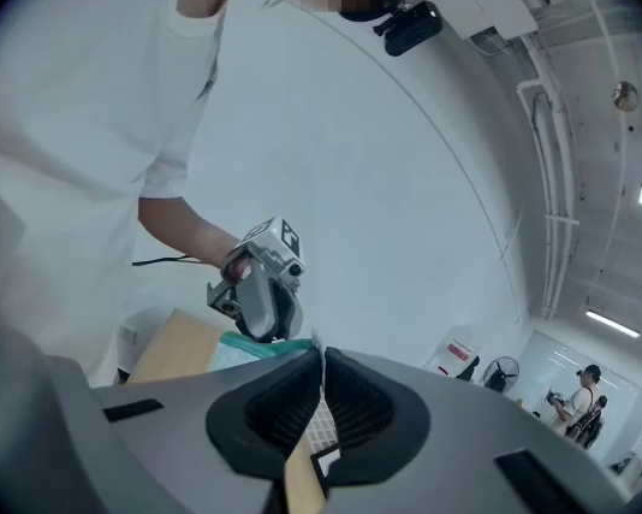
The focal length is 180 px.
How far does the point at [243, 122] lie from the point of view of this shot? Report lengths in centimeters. 57.1 centimeters
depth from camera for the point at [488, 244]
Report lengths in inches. 50.3 inches
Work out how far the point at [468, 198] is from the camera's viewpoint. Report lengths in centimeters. 104.7 centimeters
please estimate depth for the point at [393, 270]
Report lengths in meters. 0.956 meters
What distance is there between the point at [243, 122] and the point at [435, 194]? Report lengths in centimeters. 104.9 centimeters
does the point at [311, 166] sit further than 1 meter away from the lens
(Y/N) N
